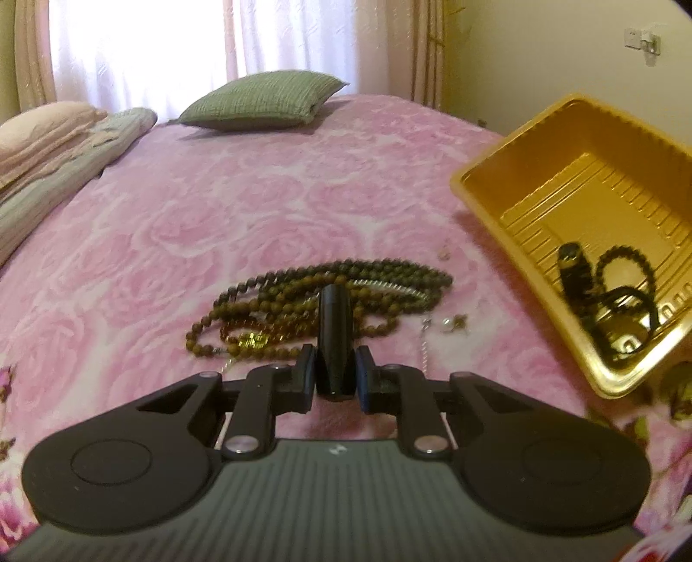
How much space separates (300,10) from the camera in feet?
4.306

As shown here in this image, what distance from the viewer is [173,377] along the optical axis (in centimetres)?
17.9

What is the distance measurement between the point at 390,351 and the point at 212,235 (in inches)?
9.13

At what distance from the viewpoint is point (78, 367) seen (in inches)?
6.95

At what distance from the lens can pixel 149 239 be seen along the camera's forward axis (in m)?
0.330

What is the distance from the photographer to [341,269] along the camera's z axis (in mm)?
242

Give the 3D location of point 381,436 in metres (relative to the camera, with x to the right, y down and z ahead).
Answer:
(0.022, 0.083, 0.148)

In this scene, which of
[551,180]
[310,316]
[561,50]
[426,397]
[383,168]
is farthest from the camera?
[561,50]

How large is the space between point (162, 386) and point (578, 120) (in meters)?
0.464

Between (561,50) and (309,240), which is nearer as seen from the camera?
(309,240)

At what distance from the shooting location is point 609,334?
0.577ft

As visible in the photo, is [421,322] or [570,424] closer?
[570,424]

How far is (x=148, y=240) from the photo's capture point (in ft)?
1.075

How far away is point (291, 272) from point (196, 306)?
0.080 meters

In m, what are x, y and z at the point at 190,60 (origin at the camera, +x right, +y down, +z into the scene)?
(-0.805, -1.171, 1.355)

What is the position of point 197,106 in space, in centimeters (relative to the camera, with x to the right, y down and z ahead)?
(-39.4, -46.9, 75.8)

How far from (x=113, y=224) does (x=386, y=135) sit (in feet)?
1.830

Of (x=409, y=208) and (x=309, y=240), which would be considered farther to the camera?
(x=409, y=208)

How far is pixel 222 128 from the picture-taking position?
798 mm

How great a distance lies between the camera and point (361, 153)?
0.552 meters

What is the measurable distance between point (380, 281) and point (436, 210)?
0.511 feet

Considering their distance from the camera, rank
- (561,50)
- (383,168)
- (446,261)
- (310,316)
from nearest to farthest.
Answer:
(310,316), (446,261), (383,168), (561,50)

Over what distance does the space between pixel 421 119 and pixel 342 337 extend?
80.3 centimetres
